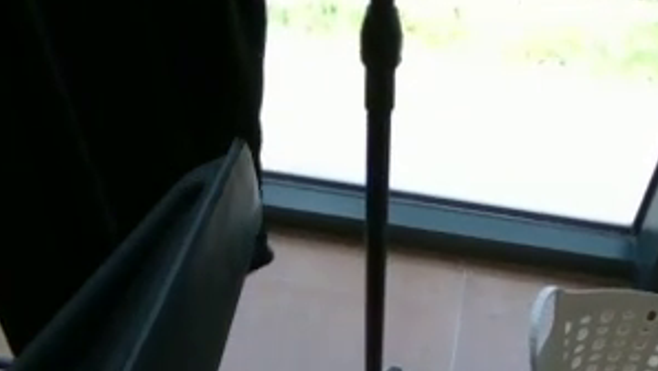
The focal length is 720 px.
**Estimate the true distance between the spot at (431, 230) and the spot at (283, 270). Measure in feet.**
Straight line: 1.0ft.

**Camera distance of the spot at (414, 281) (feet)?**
Maybe 4.6ft.

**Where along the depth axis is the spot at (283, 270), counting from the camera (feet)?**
Close to 4.7ft.

